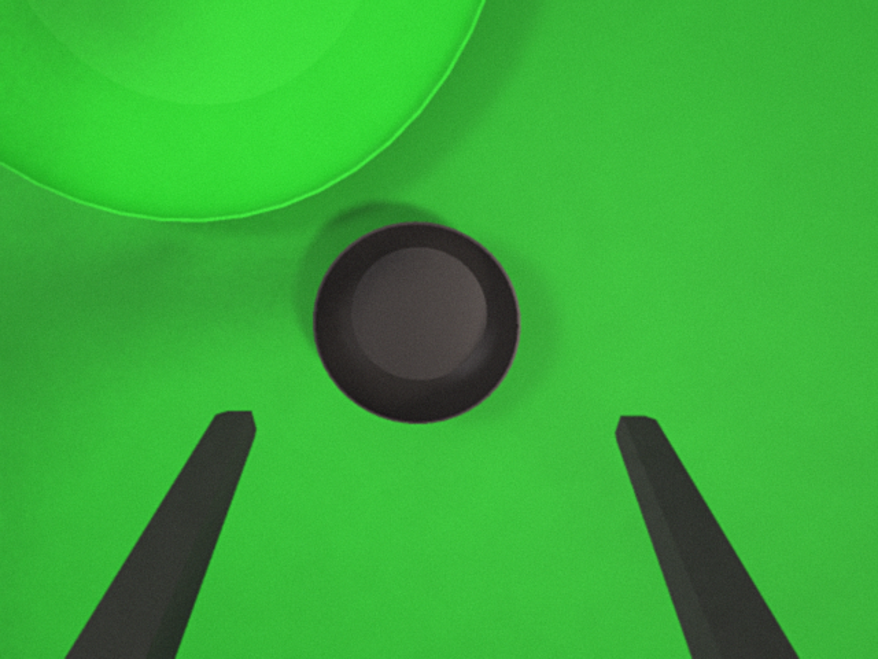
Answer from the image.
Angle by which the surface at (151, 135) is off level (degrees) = 21
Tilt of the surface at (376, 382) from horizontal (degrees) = 51
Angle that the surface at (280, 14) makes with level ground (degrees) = 0
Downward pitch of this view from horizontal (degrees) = 76
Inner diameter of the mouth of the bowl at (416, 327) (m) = 0.081
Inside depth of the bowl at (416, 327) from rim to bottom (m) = 0.023
